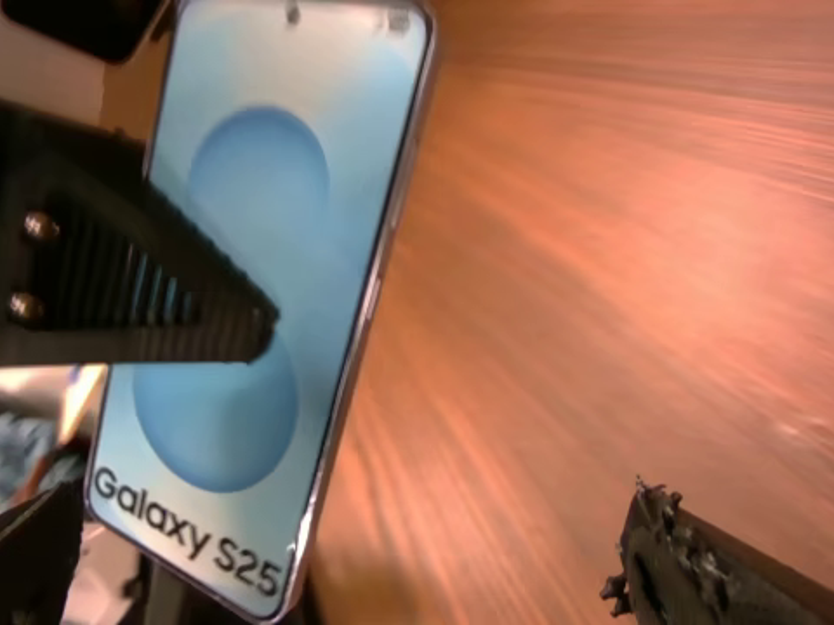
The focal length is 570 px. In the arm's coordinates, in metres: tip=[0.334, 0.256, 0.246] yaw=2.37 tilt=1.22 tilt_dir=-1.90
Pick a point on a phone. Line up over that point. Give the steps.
Phone: at (297, 77)
Spot straight below the gripper: (821, 616)
Gap right in the image ≈ 0.012 m (measured parallel to the ground, though from here the point appears left of the landing spot)
Gap up in the image ≈ 0.083 m
Image right, in the arm's axes = (cos(yaw), sin(yaw)) = (cos(2.37), sin(2.37)) = (-0.717, 0.697)
Image up, in the arm's axes = (-sin(yaw), cos(yaw)) = (-0.697, -0.717)
Move = gap right · image right + gap up · image up = 0.012 · (-0.717, 0.697) + 0.083 · (-0.697, -0.717) = (-0.066, -0.051) m
Goal = tip + move = (0.334, 0.256) + (-0.066, -0.051) = (0.268, 0.205) m
Length of the move = √((-0.066)² + (-0.051)²) = 0.083 m
Lined up already (within 0.02 m)? 0.083 ≥ 0.02, so no
